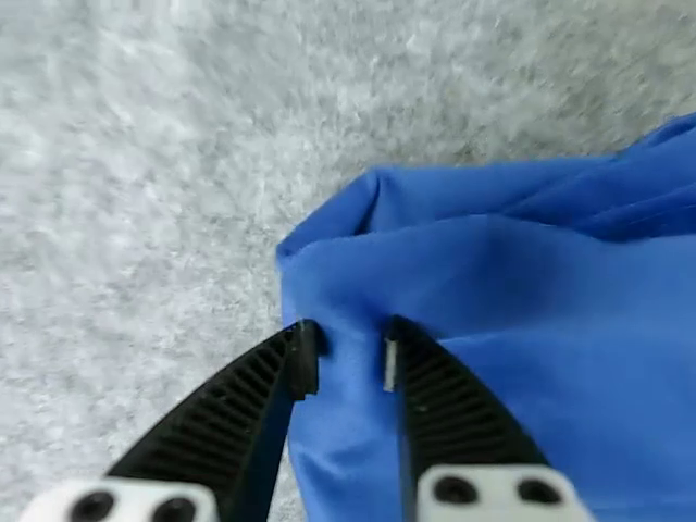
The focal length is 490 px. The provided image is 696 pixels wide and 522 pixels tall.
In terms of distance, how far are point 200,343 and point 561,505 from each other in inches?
5.16

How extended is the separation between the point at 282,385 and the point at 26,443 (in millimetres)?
147

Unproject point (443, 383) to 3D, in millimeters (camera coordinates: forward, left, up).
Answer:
(103, -22, -26)

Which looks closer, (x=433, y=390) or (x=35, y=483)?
(x=433, y=390)

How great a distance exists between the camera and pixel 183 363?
0.179m

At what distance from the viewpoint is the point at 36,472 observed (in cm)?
20.2

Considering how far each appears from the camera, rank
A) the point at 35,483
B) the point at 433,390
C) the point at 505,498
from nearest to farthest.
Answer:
the point at 505,498 → the point at 433,390 → the point at 35,483

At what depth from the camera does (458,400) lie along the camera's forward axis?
0.097 metres

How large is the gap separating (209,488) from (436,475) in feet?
0.117

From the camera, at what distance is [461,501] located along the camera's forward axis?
7.5cm

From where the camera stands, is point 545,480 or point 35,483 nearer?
point 545,480

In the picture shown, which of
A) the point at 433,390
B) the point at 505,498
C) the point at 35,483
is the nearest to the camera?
the point at 505,498

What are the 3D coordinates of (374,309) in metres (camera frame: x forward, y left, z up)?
(0.138, -0.011, -0.015)

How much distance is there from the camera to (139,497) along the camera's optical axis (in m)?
0.073

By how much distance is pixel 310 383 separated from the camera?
0.123 metres

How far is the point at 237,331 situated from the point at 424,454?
101 mm

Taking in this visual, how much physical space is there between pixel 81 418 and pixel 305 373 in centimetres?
11.9

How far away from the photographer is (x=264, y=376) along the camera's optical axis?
111 mm

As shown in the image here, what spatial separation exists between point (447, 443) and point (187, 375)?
12.0 centimetres

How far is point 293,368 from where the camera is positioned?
0.391ft

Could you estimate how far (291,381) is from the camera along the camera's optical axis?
0.390 feet

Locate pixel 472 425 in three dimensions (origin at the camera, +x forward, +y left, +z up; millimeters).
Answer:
(91, -25, -31)
